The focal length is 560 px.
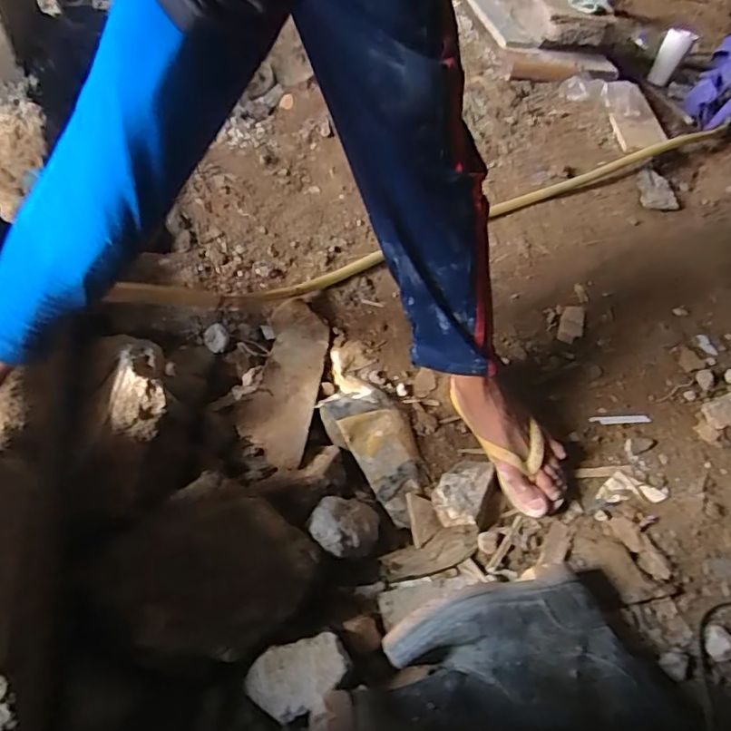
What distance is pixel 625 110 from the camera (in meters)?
1.32

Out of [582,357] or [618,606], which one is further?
[582,357]

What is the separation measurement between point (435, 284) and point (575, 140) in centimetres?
84.2

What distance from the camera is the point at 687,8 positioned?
2201 millimetres

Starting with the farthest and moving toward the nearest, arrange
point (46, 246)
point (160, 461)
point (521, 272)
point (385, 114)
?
point (521, 272), point (160, 461), point (385, 114), point (46, 246)

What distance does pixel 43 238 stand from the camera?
0.39 m

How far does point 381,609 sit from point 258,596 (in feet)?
0.54

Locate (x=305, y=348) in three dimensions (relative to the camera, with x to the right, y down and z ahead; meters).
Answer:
(-0.100, -0.028, 0.923)

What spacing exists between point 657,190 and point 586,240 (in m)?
0.26

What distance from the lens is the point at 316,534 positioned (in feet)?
2.25

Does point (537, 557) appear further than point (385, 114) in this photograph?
Yes

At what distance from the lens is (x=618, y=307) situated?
3.356ft

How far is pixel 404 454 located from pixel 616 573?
32.0 cm

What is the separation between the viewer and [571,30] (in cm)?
133.4

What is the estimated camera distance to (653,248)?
3.686ft

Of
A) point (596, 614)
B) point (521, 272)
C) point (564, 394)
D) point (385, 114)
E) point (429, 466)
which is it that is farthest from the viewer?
point (521, 272)

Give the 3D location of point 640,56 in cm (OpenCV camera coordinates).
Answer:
(92.7, -104.0, 187.4)

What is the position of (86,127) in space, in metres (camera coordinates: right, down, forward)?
(-0.167, -0.143, 0.334)

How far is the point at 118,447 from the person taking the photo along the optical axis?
0.70 meters

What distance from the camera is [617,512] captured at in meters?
0.79

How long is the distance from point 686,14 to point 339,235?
6.692ft

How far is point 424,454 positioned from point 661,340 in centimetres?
49.7

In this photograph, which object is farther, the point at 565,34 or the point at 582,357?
the point at 565,34
